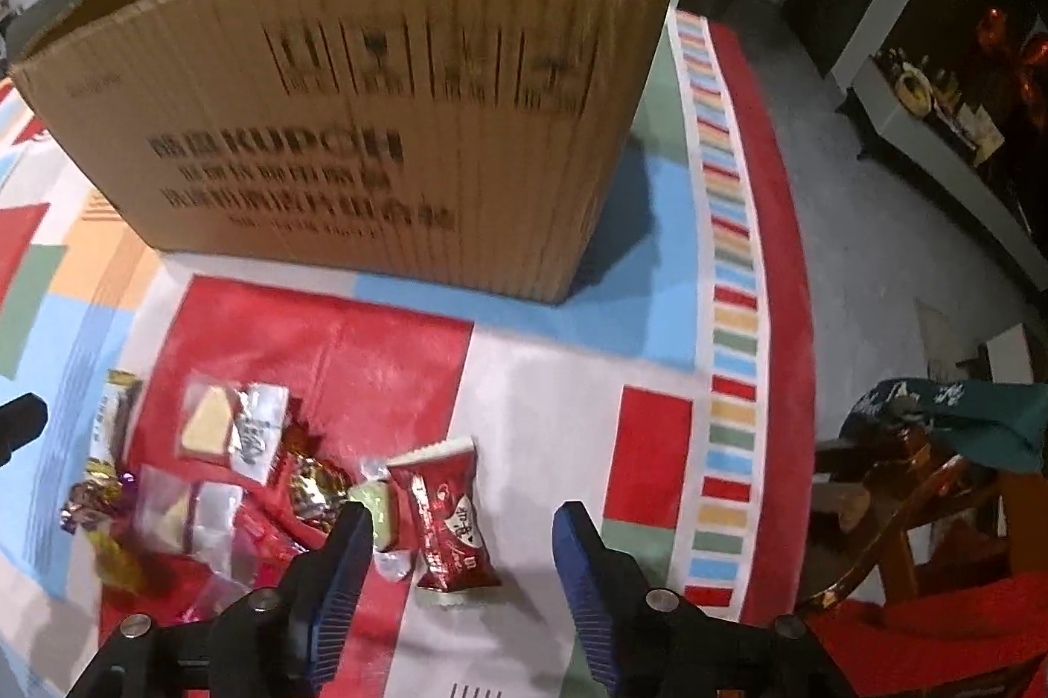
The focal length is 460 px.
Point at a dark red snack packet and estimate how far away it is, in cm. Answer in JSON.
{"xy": [437, 475], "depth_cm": 17.3}
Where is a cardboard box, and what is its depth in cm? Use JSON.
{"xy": [403, 79], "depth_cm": 9.7}
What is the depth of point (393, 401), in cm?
19.7
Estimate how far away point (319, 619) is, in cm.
7.4
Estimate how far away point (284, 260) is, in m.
0.22
